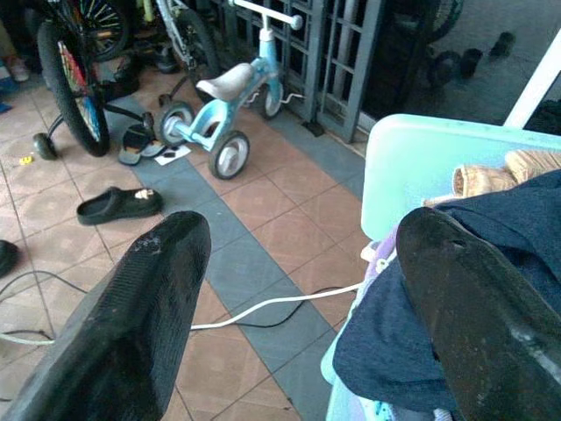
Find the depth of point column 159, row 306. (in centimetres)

That's 6 centimetres.

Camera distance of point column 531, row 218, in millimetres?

205 millimetres from the camera.

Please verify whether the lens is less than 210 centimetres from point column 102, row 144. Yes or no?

Yes.

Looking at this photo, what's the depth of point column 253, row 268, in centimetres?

Depth: 101 centimetres.

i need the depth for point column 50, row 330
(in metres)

Depth: 0.89 metres.

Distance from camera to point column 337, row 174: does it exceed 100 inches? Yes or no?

No.

